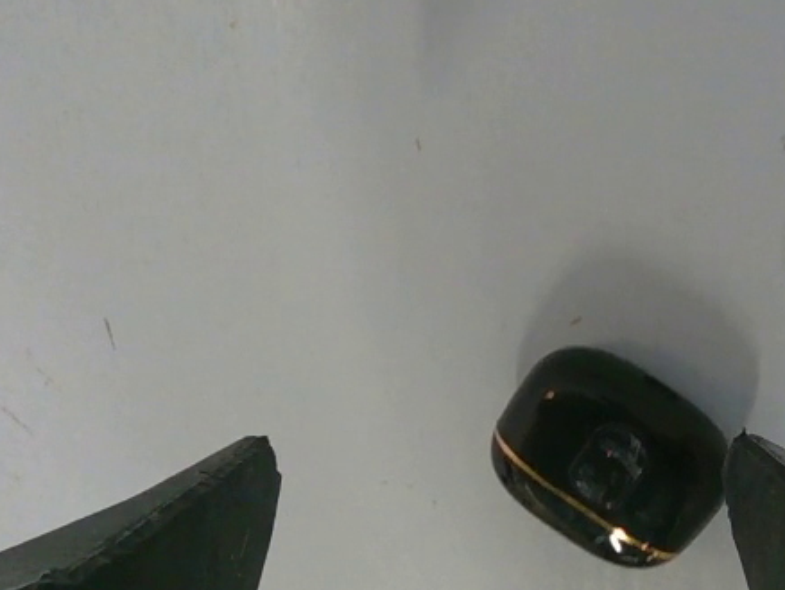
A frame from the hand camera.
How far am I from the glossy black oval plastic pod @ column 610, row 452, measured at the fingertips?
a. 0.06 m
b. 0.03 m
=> b
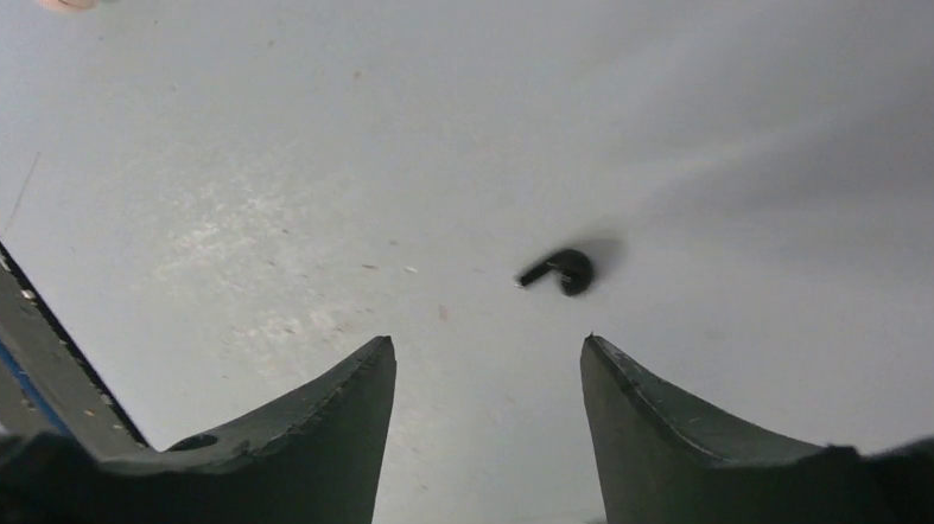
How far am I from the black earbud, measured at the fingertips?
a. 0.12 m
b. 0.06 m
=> b
